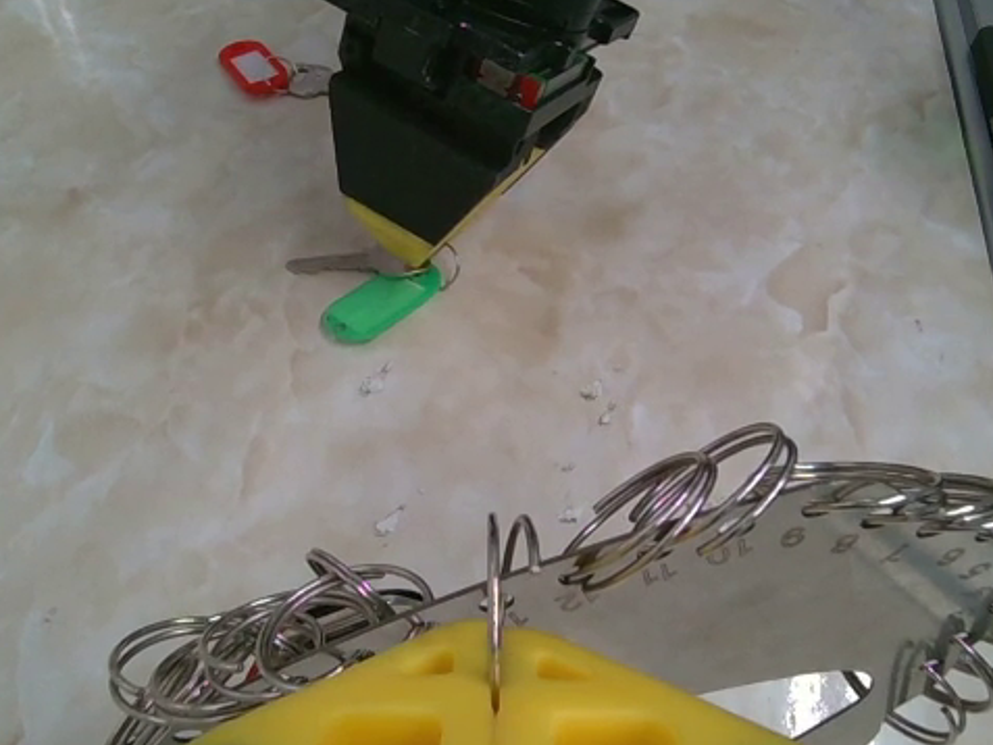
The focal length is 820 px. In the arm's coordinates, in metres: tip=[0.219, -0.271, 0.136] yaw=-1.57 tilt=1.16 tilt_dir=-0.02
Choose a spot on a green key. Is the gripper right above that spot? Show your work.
Green key: pixel (386, 300)
Spot straight below the gripper: below the image
Error right in the image ≈ -0.033 m
Error up in the image ≈ 0.167 m
Image right, in the arm's axes = (cos(yaw), sin(yaw)) = (cos(-1.57), sin(-1.57)) = (0.001, -1.000)
Image up, in the arm's axes = (-sin(yaw), cos(yaw)) = (1.000, 0.001)
Move = error right × image right + error up × image up = -0.033 × (0.001, -1.000) + 0.167 × (1.000, 0.001) = (0.167, 0.033) m
Goal = tip + move = (0.219, -0.271) + (0.167, 0.033) = (0.386, -0.238) m
Distance to move = √(0.167² + 0.033²) = 0.170 m
Lined up (within 0.02 m)? 0.170 ≥ 0.02, so no
